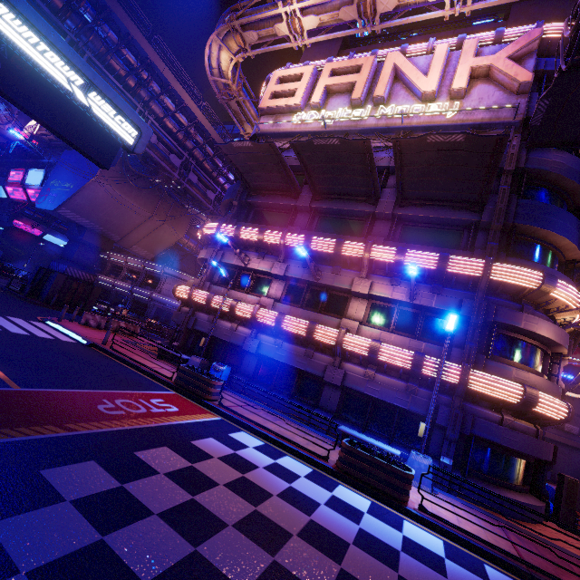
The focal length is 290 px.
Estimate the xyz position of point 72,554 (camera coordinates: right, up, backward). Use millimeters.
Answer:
(-2660, -3224, -3539)

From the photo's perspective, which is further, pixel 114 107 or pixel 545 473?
pixel 545 473

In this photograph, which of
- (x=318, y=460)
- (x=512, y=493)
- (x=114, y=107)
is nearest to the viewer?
(x=114, y=107)

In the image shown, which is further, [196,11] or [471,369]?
[196,11]

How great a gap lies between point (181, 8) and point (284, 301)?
85.7 metres

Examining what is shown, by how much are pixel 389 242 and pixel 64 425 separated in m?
14.6

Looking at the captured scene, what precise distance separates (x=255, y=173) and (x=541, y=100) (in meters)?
14.0

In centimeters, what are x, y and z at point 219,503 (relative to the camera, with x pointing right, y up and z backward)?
(-136, -413, -561)

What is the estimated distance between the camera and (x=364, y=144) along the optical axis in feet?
42.0

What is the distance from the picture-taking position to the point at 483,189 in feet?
43.1

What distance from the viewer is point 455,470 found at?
11266 mm

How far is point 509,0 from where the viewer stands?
49.7 feet

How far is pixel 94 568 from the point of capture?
136 inches

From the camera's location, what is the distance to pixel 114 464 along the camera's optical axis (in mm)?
5664

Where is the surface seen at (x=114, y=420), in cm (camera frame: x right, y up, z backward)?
(-456, -341, -754)

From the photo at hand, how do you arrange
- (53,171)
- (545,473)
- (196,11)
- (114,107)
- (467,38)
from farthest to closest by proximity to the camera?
(196,11), (53,171), (467,38), (545,473), (114,107)

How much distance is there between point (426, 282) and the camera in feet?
46.0

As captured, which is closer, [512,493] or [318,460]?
[318,460]

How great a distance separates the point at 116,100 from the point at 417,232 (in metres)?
14.0

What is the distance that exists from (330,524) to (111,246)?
30.7 metres

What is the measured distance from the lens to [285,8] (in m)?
19.0

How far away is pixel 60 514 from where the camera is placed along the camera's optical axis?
4055mm

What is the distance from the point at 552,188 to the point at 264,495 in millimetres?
18010
